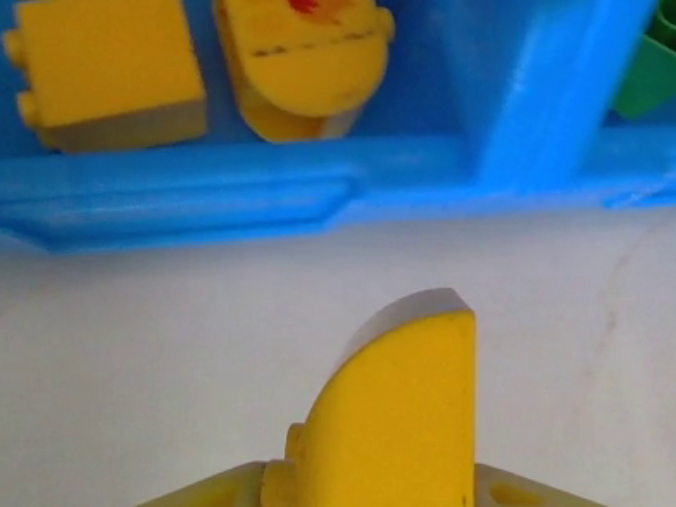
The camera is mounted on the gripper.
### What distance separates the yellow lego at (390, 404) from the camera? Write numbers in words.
seven centimetres

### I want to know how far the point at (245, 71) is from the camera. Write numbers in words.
seventeen centimetres

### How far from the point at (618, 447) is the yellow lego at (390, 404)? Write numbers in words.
sixteen centimetres

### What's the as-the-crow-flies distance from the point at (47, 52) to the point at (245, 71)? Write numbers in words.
five centimetres

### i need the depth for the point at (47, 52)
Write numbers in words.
sixteen centimetres

